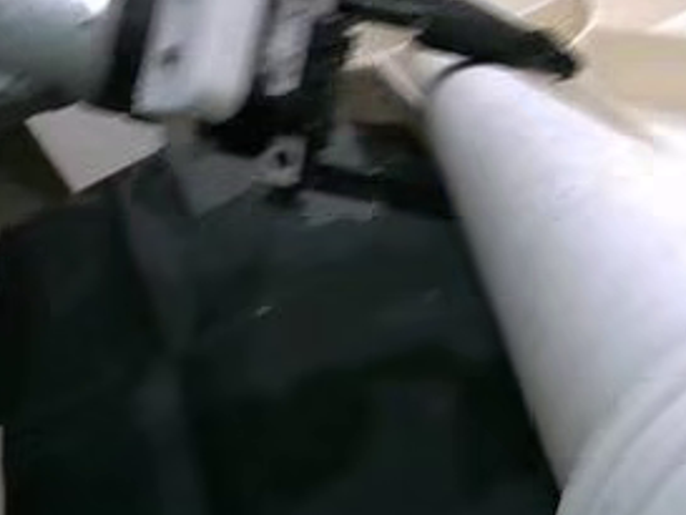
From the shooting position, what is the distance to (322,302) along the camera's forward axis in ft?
1.308

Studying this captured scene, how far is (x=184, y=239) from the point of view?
1.534 feet

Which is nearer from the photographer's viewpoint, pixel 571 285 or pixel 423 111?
pixel 571 285

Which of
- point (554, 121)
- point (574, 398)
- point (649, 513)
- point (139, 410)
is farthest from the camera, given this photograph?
point (139, 410)

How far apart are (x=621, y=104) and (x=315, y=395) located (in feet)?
0.500

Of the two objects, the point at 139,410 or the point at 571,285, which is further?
the point at 139,410

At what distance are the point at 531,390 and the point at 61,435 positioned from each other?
238 mm

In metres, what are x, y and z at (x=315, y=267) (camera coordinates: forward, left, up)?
(0.415, 0.012, -0.004)

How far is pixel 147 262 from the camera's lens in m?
0.463

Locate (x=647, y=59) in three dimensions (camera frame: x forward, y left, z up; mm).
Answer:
(368, -106, 70)

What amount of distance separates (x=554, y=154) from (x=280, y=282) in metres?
0.190

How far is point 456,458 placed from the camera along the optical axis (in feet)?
1.090

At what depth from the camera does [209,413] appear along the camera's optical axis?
0.378 meters

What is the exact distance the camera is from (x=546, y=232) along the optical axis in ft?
0.722

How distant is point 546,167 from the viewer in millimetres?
244

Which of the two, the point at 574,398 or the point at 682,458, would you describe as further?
the point at 574,398

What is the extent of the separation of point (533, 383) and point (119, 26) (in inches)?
6.99

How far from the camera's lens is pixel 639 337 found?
0.557ft

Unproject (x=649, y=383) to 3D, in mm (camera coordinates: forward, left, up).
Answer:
(145, -41, -17)

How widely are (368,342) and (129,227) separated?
6.65 inches

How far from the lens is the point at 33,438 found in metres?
0.390

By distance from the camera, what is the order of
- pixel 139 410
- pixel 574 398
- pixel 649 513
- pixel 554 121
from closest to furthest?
pixel 649 513
pixel 574 398
pixel 554 121
pixel 139 410

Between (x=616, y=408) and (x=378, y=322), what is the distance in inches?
8.92
